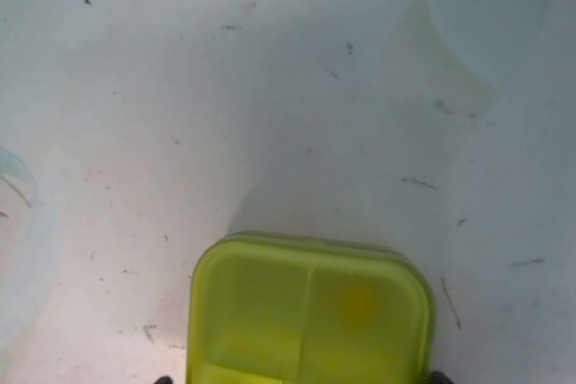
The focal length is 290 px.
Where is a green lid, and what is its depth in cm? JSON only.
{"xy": [279, 382], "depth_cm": 8.6}
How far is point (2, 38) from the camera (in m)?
0.107
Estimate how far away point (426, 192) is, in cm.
9.4
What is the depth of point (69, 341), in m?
0.120
